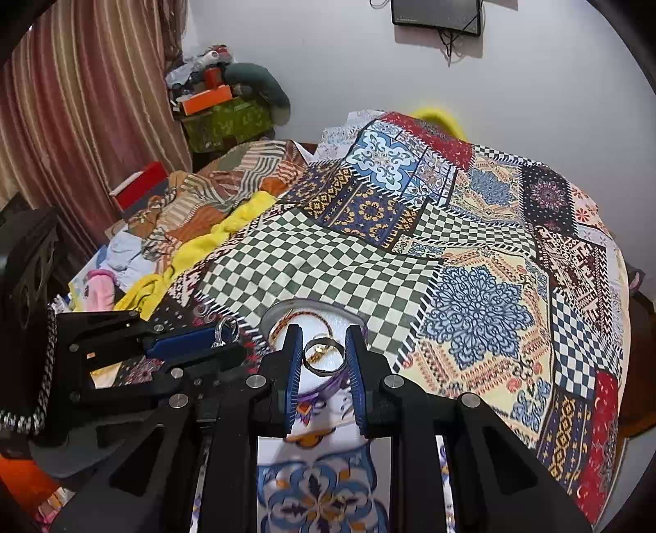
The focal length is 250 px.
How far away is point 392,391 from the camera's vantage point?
73 millimetres

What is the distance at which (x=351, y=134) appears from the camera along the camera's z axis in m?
0.465

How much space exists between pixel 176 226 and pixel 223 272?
48.0cm

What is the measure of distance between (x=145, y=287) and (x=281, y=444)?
51.5cm

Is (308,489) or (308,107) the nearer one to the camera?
(308,489)

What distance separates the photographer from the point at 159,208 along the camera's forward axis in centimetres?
71.5

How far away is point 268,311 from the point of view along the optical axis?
0.795ft

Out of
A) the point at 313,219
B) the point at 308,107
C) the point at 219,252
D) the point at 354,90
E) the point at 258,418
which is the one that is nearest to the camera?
the point at 258,418

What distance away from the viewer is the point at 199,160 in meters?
1.466

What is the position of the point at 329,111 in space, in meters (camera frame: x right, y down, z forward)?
(0.056, -0.924, 1.254)

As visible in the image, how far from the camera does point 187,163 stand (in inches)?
57.68

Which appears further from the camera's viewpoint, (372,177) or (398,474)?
(372,177)

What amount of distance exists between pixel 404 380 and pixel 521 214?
52.9cm

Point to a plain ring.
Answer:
(324, 356)

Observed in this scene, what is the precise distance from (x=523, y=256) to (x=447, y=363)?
0.200 metres

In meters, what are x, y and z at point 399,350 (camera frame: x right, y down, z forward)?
(0.075, 0.075, 0.223)

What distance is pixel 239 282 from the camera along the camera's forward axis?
0.978ft

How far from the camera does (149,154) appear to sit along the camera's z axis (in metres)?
1.275
